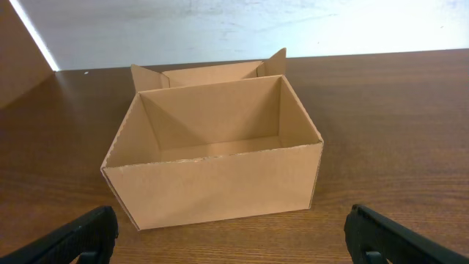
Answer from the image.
Any idea how wide the container at (212, 186) is, in millimeters? -> It measures about 194 millimeters.
